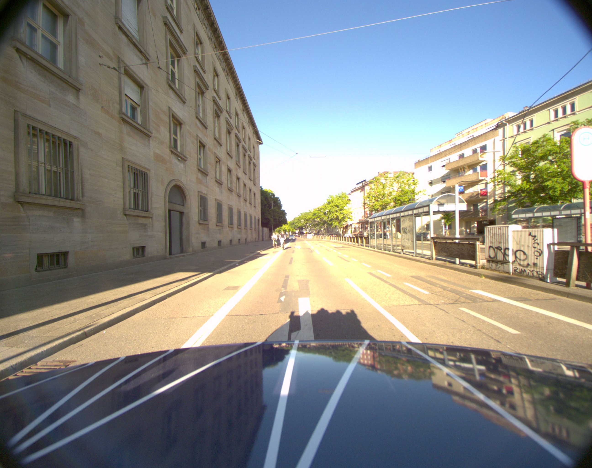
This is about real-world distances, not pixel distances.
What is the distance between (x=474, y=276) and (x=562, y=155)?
25133 mm

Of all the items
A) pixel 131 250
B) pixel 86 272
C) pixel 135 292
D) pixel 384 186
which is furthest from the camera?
pixel 384 186

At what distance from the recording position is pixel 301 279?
24.9 ft

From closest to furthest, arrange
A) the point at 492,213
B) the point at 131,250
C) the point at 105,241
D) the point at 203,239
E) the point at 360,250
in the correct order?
the point at 105,241 → the point at 131,250 → the point at 203,239 → the point at 360,250 → the point at 492,213

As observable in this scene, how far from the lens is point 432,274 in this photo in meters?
7.73

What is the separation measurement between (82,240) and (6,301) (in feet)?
8.79

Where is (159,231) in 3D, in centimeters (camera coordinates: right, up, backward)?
(-739, 27, -1117)

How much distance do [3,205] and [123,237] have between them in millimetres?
3693

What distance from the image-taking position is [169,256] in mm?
12244

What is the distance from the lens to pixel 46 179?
21.1 feet

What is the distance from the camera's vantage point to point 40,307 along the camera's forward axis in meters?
4.65

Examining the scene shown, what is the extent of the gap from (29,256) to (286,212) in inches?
2237

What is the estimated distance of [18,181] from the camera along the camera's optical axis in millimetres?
5530

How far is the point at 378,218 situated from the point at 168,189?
14032 millimetres

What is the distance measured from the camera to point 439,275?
24.4 ft

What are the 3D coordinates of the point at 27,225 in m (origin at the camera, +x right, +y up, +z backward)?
(-7.45, 0.29, -5.75)

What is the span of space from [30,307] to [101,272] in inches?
139

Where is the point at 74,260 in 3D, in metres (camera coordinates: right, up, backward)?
(-7.42, -0.81, -6.91)

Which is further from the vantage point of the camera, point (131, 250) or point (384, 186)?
point (384, 186)

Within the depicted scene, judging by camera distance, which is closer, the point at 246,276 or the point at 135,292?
the point at 135,292

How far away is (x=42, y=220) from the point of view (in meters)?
6.07

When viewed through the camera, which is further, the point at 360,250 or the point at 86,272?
the point at 360,250

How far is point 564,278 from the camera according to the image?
492 cm
